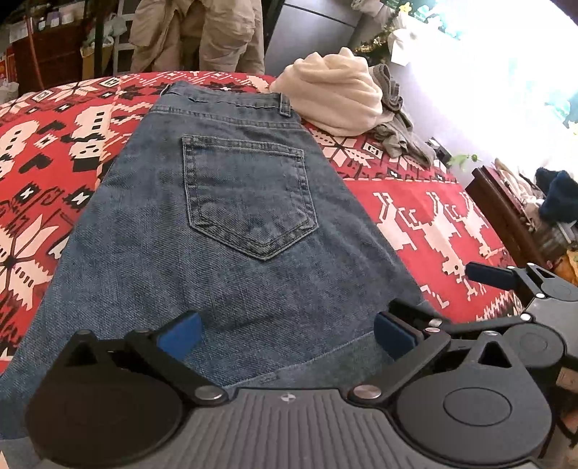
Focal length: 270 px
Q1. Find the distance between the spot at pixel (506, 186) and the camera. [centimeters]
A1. 60.6

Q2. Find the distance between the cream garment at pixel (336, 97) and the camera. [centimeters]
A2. 31.8

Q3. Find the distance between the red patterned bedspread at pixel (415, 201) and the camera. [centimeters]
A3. 31.6

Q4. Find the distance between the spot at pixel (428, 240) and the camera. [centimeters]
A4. 28.0

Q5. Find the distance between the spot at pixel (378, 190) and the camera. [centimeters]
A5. 30.2

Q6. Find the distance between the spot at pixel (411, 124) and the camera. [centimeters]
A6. 39.6

